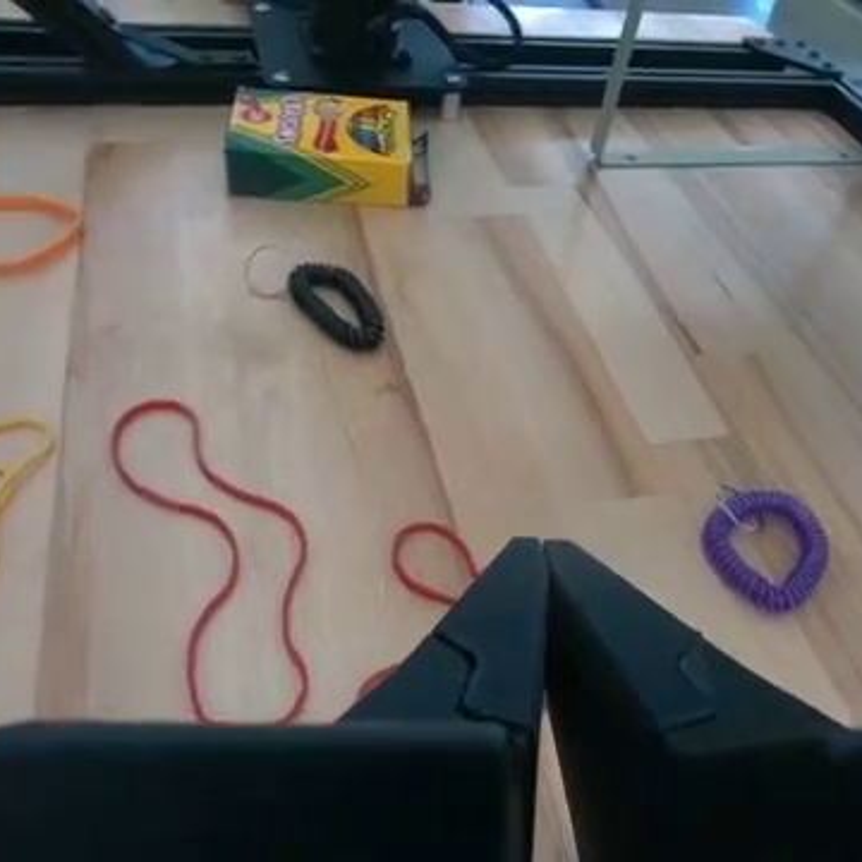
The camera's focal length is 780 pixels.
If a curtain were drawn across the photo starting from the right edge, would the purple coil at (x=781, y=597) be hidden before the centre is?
yes
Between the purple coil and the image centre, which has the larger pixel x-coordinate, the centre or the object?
the object
